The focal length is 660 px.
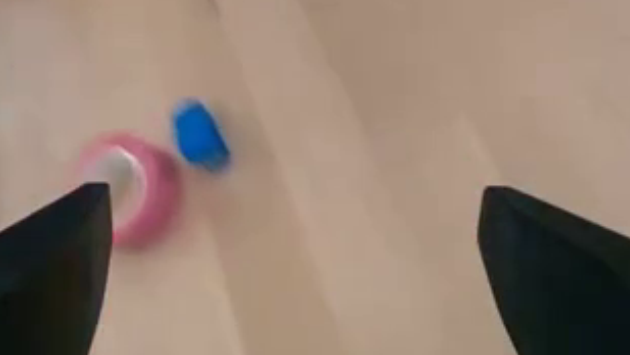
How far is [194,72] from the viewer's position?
1.261ft

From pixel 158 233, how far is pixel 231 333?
70 millimetres

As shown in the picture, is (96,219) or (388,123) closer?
(96,219)

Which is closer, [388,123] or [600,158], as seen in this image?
[600,158]

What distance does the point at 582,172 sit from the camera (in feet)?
0.94

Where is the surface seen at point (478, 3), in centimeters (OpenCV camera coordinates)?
(7.9, -8.5, 32.5)

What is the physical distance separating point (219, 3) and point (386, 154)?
5.84 inches

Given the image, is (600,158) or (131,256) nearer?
(600,158)

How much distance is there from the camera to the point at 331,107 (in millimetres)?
343

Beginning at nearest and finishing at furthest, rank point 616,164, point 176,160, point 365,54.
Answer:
point 616,164
point 365,54
point 176,160

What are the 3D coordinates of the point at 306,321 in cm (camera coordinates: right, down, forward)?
(-0.5, 6.6, 31.8)

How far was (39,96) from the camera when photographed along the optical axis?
435 mm

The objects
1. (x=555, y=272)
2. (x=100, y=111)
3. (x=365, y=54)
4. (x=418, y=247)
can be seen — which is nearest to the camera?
(x=555, y=272)

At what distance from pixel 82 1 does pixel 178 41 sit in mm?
102

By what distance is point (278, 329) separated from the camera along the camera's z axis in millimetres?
322

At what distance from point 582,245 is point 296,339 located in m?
0.24

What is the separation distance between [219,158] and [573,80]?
17.6 cm

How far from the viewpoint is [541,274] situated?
0.309 feet

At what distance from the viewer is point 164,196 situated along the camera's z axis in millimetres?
355

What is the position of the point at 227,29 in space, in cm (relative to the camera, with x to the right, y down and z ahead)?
(-5.2, -8.8, 38.4)

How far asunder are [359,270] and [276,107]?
0.325ft

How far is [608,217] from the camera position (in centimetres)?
27.9

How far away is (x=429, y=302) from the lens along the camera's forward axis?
0.979 feet
